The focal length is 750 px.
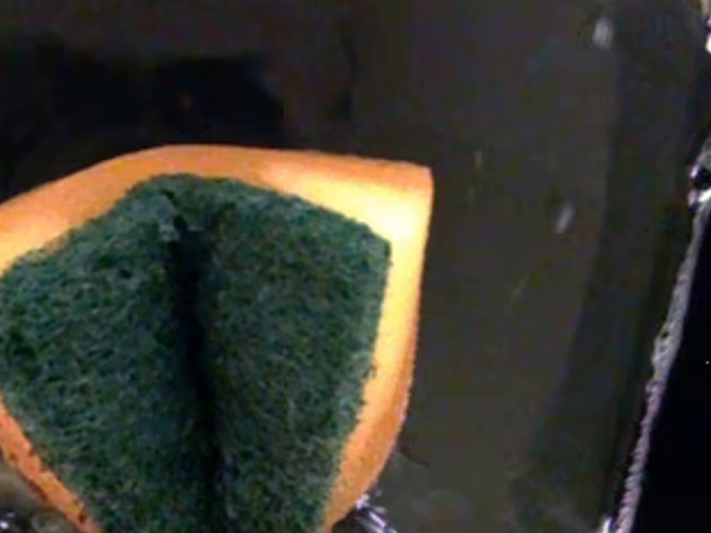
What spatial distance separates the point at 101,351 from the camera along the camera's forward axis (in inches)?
2.95

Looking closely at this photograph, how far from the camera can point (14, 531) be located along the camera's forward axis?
0.110m

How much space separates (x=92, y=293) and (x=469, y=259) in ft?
0.219

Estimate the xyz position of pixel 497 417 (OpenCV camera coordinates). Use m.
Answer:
(0.023, 0.025, 0.129)

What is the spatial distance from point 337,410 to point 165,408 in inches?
0.71

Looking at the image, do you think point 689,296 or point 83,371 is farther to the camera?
point 689,296

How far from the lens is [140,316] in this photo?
7.7cm

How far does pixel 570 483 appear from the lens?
5.30 inches

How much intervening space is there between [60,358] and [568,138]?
0.087m

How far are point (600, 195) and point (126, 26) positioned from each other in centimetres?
7.9

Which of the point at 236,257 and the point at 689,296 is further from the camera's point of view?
the point at 689,296

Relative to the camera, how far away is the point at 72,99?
10.3 centimetres

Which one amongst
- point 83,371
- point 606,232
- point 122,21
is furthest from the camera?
point 606,232

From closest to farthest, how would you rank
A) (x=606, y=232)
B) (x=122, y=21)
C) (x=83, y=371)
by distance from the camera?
(x=83, y=371)
(x=122, y=21)
(x=606, y=232)

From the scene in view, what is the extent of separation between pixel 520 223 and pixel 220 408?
6.6 cm

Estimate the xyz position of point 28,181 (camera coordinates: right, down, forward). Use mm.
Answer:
(-48, -13, 103)

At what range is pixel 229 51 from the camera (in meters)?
0.109

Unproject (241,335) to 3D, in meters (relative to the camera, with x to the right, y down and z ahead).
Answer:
(-0.012, 0.007, 0.079)

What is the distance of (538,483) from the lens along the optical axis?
133 millimetres

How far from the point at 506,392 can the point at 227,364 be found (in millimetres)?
64

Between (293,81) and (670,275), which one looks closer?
(293,81)

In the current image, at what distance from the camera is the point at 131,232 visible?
0.078 meters

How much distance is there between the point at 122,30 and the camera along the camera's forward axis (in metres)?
0.104
